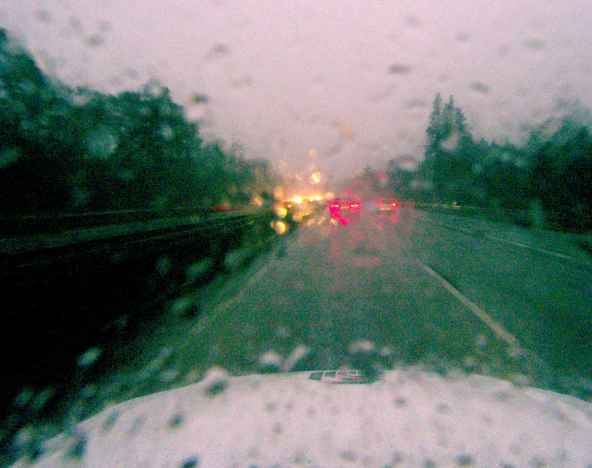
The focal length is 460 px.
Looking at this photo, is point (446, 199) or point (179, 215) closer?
point (179, 215)

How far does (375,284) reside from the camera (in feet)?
26.6

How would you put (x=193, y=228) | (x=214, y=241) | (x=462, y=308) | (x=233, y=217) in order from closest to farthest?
(x=462, y=308) → (x=193, y=228) → (x=214, y=241) → (x=233, y=217)

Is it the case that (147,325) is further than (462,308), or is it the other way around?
(462,308)

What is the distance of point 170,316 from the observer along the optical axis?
21.1ft

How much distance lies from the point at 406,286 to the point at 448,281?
2.96 feet

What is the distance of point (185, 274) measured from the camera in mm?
8228

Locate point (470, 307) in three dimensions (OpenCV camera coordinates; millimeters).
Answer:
(2442, 1004, 6402)

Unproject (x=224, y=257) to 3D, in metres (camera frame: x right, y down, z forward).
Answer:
(-1.58, 0.50, 10.77)

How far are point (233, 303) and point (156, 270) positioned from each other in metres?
2.64

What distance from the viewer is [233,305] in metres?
7.10

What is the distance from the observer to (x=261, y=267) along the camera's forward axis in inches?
405

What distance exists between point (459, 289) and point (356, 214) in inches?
772

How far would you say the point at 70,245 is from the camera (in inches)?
318

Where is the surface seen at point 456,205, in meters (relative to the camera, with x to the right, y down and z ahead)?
(14.40, -2.48, 40.49)

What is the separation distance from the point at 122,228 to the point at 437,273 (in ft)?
19.8

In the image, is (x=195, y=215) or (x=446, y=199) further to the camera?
(x=446, y=199)

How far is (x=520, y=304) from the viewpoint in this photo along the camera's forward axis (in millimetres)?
6421

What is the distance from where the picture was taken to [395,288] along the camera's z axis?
7633 millimetres

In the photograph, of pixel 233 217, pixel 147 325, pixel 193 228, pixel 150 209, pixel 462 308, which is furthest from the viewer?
pixel 233 217

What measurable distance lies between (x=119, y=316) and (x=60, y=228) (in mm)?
1601

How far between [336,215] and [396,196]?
15.4 metres

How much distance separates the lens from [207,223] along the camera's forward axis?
14.5m
